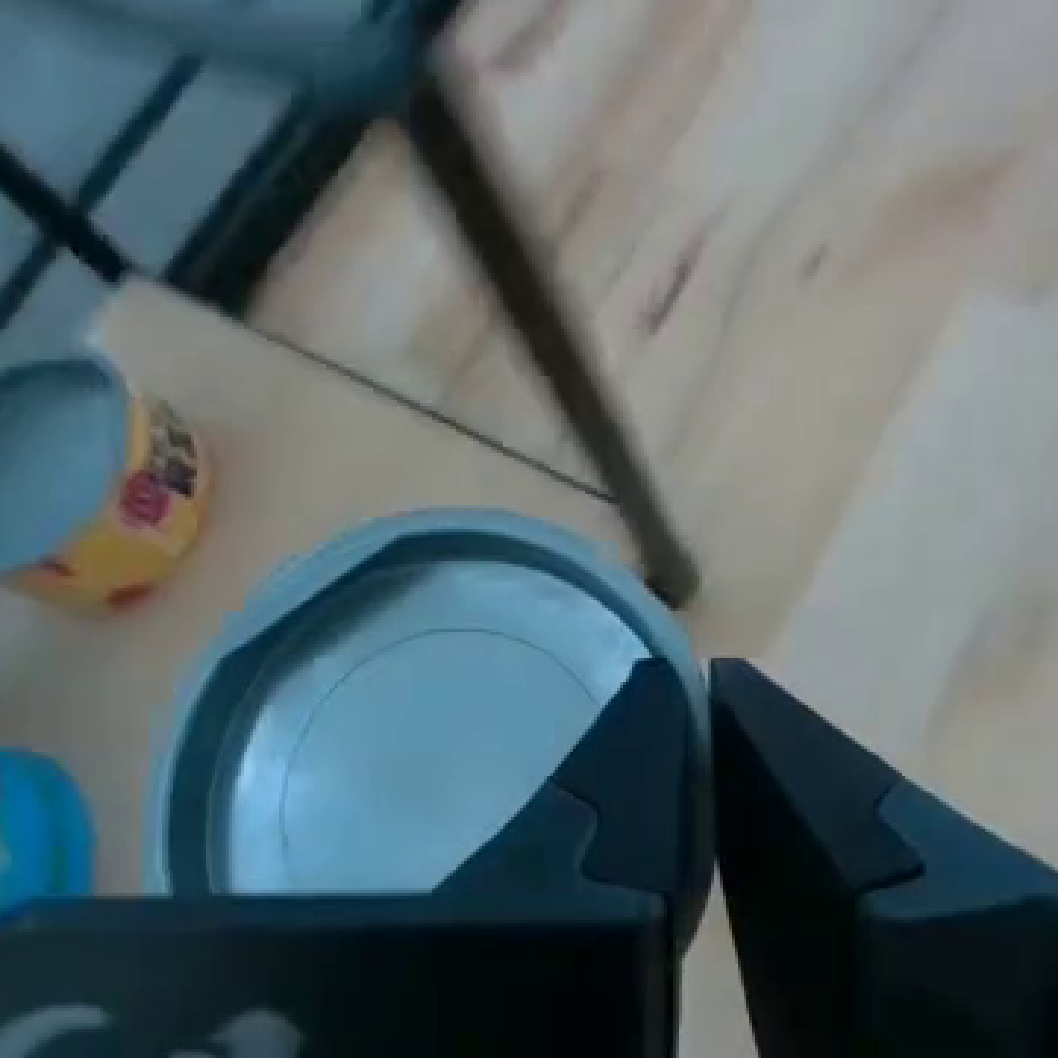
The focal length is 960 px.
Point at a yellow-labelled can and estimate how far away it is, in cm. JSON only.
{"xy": [69, 483], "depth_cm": 24.4}
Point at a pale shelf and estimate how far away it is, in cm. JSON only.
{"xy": [318, 442], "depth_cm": 26.4}
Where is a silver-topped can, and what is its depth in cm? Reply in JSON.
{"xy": [392, 733], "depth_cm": 11.5}
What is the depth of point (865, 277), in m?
0.29
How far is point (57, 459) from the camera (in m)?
0.25
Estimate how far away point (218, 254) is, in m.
0.34
